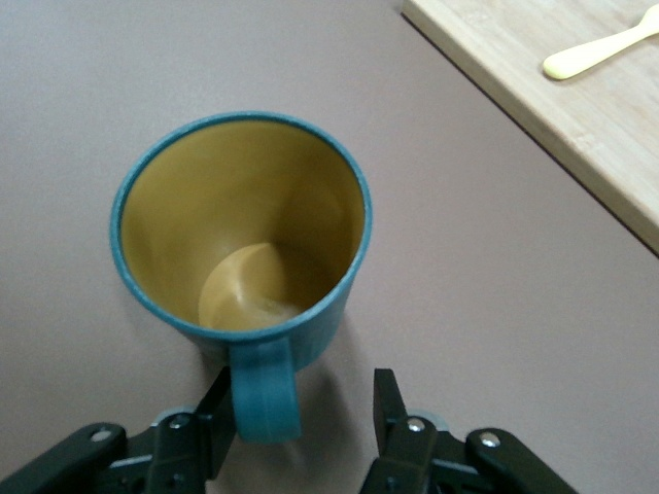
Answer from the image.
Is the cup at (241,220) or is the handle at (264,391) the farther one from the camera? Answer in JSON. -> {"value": "cup"}
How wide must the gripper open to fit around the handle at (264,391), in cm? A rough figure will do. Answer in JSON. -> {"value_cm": 2}
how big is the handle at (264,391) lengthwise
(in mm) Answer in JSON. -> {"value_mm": 30}
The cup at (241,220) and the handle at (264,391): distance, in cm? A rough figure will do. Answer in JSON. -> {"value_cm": 10}
